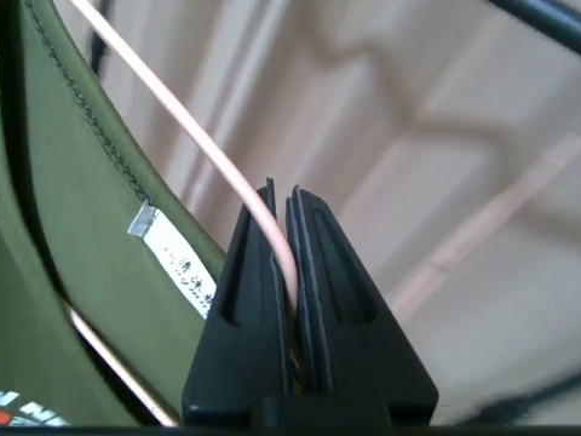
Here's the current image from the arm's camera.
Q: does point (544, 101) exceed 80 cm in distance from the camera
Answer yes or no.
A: no
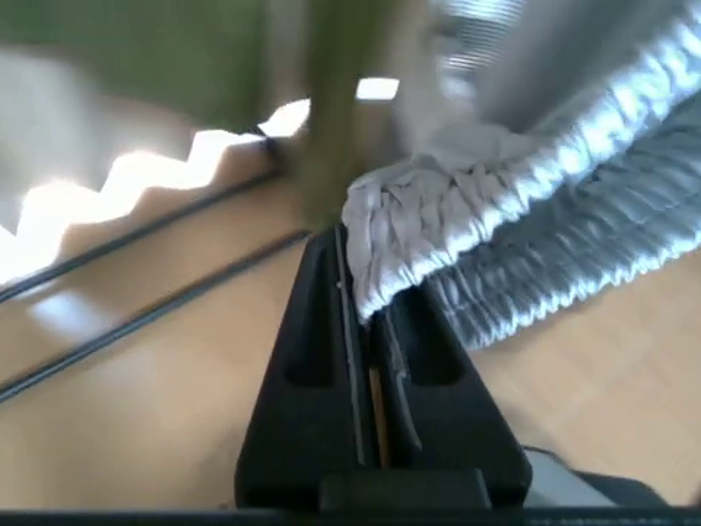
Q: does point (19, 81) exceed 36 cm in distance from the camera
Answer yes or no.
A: yes
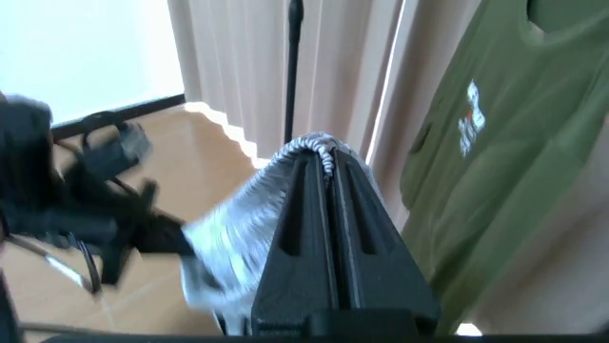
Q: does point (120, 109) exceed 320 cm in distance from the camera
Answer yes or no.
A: no
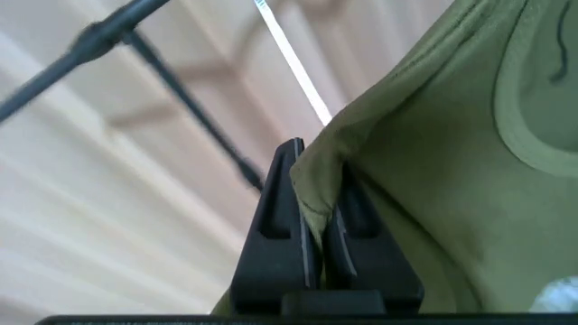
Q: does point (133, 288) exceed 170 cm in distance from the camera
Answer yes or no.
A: no
